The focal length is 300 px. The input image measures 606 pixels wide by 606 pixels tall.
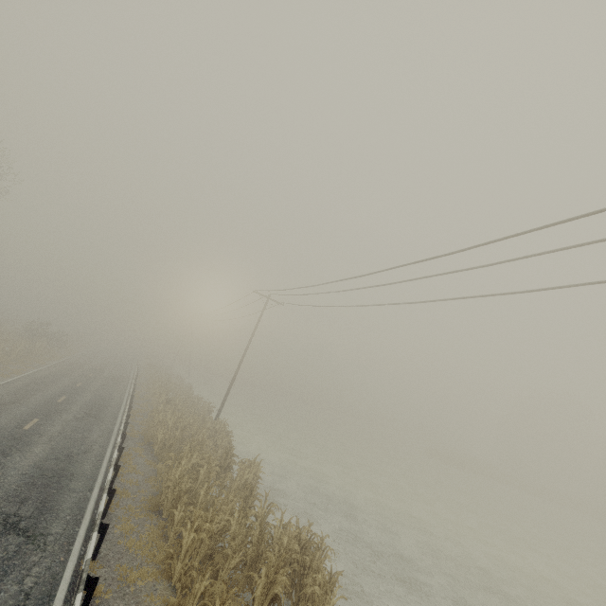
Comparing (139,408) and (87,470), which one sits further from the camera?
(139,408)

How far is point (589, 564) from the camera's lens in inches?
926

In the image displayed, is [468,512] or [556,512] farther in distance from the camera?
[556,512]

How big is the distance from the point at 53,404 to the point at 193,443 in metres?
9.66

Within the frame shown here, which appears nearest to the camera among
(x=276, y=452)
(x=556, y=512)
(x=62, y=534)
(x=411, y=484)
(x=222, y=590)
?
(x=222, y=590)

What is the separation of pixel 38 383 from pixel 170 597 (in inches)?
853

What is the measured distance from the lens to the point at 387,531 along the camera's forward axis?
16.8m

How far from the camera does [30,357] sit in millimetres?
30469

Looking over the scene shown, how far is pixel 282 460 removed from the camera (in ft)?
79.7

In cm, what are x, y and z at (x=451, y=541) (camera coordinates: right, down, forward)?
(912, 1466, 1866)

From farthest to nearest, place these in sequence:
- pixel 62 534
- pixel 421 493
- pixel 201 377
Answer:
1. pixel 201 377
2. pixel 421 493
3. pixel 62 534

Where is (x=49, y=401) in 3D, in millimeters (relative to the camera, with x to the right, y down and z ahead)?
(-15465, 6041, 18500)

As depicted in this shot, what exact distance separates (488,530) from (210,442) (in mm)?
22813

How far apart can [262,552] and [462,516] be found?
78.9ft

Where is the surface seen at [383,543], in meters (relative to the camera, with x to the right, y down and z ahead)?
(4.00, 12.04, 15.14)

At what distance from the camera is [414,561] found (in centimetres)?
1446

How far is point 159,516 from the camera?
11.0m

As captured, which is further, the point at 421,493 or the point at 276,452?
the point at 421,493

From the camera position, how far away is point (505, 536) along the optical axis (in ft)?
77.7
